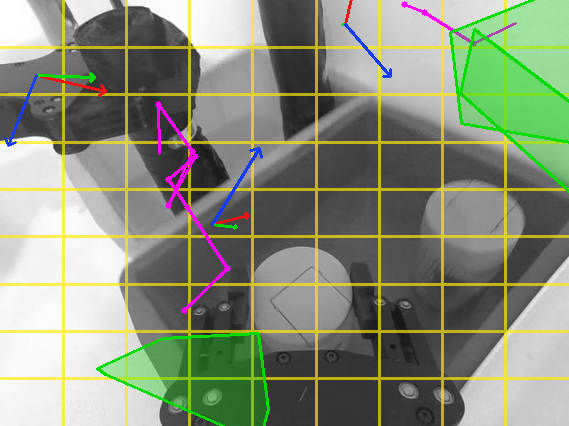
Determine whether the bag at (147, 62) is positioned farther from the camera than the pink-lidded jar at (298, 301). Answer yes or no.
yes
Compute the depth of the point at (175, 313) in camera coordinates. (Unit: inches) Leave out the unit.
9.2
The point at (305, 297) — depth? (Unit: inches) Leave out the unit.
6.3
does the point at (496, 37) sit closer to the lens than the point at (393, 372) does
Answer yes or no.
no
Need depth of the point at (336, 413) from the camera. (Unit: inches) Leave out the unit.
3.6
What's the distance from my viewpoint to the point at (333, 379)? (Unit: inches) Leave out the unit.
4.1
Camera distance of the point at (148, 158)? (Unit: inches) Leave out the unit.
9.7
